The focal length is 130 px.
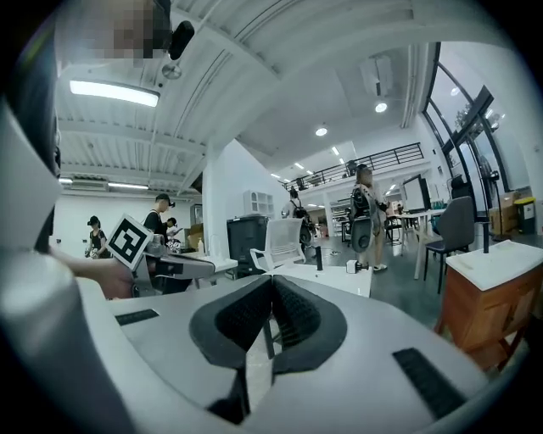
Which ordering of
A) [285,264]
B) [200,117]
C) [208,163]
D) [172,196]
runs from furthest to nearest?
[172,196]
[208,163]
[200,117]
[285,264]

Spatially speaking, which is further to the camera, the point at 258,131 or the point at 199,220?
the point at 258,131

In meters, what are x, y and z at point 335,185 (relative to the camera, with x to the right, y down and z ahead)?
(3.144, -1.422, 5.967)

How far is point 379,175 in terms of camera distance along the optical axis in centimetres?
444.9

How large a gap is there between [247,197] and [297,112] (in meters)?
4.412

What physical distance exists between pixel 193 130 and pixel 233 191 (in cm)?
169.4

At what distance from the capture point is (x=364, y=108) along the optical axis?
388.2cm

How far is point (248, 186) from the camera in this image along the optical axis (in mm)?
3647

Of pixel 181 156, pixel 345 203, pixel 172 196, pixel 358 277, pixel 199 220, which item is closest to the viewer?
pixel 358 277

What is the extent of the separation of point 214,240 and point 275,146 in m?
6.720

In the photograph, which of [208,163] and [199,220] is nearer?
[208,163]

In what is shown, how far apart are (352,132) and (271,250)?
7058mm

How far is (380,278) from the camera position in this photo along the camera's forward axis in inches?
48.74

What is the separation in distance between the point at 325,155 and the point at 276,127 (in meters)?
3.853

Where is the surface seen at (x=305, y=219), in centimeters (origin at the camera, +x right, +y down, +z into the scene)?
(79.6, 15.1, 301.0)

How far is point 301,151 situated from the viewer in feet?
23.308

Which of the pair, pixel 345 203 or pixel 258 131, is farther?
pixel 345 203

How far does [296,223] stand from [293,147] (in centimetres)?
709.4

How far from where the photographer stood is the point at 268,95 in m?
1.196

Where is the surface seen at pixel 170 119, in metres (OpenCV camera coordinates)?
(-1.591, -1.473, 1.406)

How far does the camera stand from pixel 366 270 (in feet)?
2.127

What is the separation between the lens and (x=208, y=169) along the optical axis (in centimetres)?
200.0

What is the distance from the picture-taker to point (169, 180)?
3.072 meters
